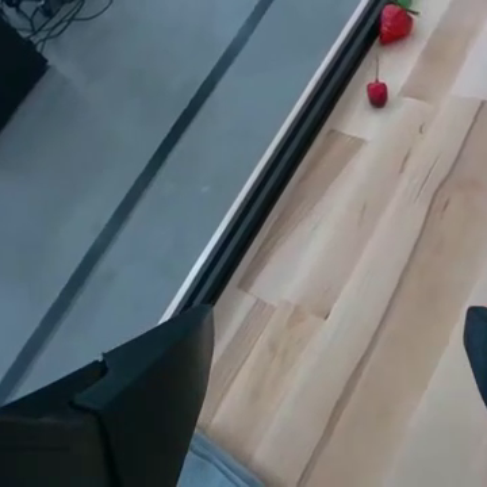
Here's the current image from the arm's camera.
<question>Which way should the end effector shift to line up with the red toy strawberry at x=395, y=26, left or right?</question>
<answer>right</answer>
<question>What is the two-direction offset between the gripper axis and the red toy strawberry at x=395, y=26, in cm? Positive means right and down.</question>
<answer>7.9, -11.3</answer>
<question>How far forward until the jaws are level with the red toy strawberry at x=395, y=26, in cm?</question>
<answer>37.3</answer>
